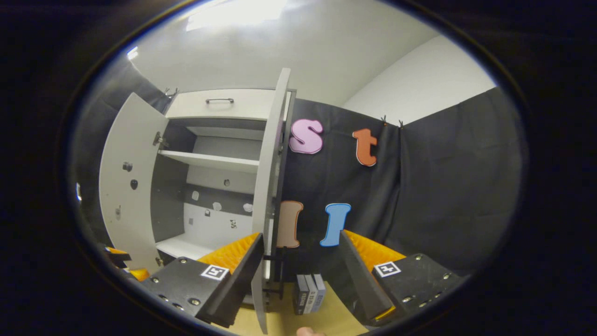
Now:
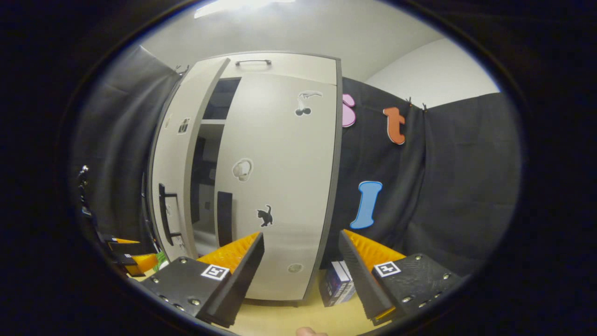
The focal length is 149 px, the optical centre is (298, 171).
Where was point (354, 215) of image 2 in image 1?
[323, 235]
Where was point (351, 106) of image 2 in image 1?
[319, 132]
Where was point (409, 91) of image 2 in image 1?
[385, 110]
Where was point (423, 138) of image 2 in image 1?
[397, 157]
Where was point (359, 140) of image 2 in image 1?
[326, 165]
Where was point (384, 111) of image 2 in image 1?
[353, 134]
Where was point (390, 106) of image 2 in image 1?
[360, 128]
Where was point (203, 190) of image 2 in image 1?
[186, 208]
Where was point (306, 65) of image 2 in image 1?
[263, 102]
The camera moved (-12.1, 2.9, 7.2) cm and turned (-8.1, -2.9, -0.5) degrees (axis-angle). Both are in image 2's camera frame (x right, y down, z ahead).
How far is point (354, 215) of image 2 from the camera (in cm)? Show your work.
In image 1: (323, 235)
Lens distortion: too large to triangulate
Depth by eye ~ 73.0 cm
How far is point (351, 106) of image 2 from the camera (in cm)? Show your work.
In image 1: (319, 132)
Lens distortion: too large to triangulate
Depth by eye ~ 69.0 cm
